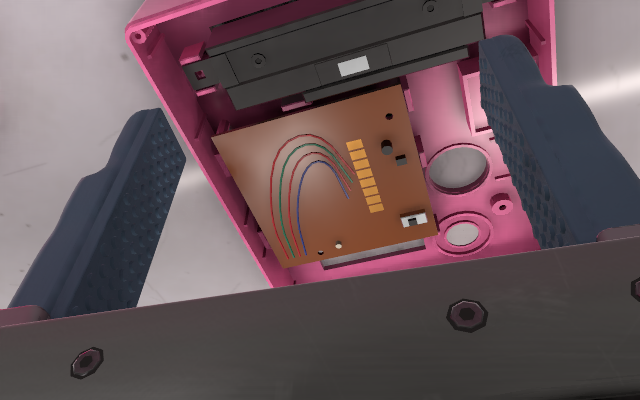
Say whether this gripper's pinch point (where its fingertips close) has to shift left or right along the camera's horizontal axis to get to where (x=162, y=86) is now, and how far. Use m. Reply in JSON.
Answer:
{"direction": "left", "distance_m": 0.056}

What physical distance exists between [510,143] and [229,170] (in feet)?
0.416

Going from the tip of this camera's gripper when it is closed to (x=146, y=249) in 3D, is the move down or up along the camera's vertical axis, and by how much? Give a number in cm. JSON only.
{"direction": "down", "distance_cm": 4.0}

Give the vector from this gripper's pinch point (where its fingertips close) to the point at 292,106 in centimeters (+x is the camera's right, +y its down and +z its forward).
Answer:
(-1.0, -0.8, 4.7)

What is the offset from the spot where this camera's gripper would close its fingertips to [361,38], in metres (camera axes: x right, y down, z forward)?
(0.014, -0.027, 0.024)

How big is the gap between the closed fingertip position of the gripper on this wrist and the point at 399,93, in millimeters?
51

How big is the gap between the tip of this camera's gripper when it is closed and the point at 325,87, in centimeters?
3.8

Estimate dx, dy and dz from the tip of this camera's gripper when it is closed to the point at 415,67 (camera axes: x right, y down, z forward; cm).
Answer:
(3.3, -1.8, 3.0)

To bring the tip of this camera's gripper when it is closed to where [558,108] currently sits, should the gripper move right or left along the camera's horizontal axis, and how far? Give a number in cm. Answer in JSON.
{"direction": "right", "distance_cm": 4.9}

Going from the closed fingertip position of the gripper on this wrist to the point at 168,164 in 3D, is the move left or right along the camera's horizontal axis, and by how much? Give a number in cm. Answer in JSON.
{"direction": "left", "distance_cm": 4.3}

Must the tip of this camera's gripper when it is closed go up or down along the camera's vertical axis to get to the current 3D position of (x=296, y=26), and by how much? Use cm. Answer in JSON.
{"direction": "up", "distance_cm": 3.0}

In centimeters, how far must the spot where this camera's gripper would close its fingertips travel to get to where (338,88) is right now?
3.8

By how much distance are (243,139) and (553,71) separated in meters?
0.115

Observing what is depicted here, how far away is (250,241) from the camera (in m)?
0.236

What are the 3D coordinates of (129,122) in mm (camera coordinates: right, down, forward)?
(-54, -22, 149)

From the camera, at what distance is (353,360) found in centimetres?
6.1

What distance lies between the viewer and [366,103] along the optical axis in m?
0.195

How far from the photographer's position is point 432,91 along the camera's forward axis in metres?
0.209

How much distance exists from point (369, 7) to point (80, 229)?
0.365 ft

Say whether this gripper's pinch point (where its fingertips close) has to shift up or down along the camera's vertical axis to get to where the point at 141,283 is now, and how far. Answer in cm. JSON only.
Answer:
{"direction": "down", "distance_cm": 4.8}
